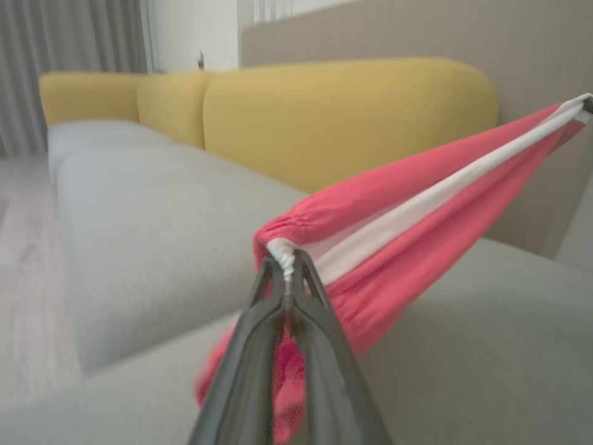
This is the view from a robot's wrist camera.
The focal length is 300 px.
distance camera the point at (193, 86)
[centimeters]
145.0 cm

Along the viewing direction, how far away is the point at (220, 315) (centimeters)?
43.8 cm

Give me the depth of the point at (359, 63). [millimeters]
771 mm

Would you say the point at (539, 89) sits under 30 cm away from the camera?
no

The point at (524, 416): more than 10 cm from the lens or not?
yes

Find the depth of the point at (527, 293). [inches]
15.0 in

